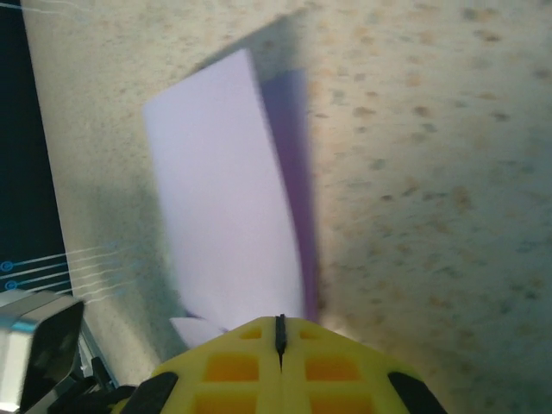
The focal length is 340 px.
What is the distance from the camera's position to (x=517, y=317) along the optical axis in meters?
0.062

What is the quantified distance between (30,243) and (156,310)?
1.687 feet

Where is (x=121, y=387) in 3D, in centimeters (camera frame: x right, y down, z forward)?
(-9.1, 10.4, 19.6)

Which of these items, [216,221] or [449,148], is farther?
[216,221]

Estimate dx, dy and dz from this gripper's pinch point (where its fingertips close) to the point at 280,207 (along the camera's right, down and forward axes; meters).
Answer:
(0.000, -0.036, 0.016)

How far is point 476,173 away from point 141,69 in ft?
0.585

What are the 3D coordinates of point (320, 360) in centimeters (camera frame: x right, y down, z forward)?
(0.9, 3.1, 6.9)

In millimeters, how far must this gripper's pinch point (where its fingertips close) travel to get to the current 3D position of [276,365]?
29

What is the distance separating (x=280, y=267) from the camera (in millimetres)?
113

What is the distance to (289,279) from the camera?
0.111m

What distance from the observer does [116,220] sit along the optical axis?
0.918 feet

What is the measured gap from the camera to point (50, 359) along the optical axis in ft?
0.528

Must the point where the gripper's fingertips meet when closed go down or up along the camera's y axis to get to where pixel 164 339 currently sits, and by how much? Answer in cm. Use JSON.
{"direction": "down", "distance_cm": 5.4}

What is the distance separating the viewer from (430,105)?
0.068 metres

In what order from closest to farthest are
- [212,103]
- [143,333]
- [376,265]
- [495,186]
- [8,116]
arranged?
1. [495,186]
2. [376,265]
3. [212,103]
4. [143,333]
5. [8,116]

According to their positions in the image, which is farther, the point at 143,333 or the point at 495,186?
the point at 143,333

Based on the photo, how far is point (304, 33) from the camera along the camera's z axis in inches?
3.56

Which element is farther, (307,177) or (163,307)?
(163,307)

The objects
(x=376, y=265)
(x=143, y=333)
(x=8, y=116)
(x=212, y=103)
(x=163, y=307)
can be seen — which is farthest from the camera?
(x=8, y=116)

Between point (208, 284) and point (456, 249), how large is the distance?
113 mm

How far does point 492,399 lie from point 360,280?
0.119ft

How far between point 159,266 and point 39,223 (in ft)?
1.726

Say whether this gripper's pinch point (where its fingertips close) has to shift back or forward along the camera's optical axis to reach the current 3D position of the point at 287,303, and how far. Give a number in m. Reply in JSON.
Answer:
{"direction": "forward", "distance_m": 0.020}

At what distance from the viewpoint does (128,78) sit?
0.202m

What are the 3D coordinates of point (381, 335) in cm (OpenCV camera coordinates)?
(2.7, 3.2, 8.7)

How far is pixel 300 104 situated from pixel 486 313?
2.68 inches

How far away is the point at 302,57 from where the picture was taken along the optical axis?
9.2cm
